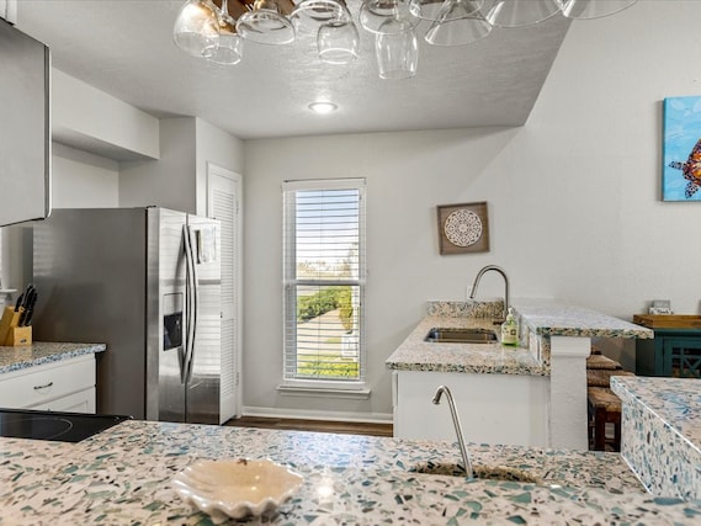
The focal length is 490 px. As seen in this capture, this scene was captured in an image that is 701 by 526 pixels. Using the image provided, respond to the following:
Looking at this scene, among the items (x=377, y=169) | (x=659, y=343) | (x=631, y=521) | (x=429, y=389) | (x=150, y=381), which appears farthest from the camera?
(x=377, y=169)

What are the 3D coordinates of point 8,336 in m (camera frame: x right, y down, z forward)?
(-1.81, 0.39, 2.56)

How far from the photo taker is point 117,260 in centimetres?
268

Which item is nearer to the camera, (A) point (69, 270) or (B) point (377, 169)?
(A) point (69, 270)

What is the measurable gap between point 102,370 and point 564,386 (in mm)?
2360

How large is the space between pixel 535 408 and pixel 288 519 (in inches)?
66.3

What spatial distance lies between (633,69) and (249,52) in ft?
9.78

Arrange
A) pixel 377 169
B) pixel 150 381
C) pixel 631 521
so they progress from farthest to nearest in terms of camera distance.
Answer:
pixel 377 169 > pixel 150 381 > pixel 631 521

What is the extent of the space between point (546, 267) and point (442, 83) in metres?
1.74

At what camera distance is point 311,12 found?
4.17 ft

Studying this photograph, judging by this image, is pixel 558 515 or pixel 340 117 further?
pixel 340 117

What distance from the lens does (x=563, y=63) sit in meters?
3.81

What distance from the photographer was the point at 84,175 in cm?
338

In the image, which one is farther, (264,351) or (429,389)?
(264,351)

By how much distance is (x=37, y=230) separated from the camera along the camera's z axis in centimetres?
277

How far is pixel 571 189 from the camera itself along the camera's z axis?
3784 millimetres

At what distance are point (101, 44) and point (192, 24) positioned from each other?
138cm

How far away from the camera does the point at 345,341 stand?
4129 mm

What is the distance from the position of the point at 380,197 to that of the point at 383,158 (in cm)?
33

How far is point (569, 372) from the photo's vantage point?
192 centimetres

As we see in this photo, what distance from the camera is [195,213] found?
3523mm

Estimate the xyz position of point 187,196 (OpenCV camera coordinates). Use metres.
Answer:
(-1.19, -0.49, 3.55)

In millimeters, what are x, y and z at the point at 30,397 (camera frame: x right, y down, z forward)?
(-1445, 605, 2186)
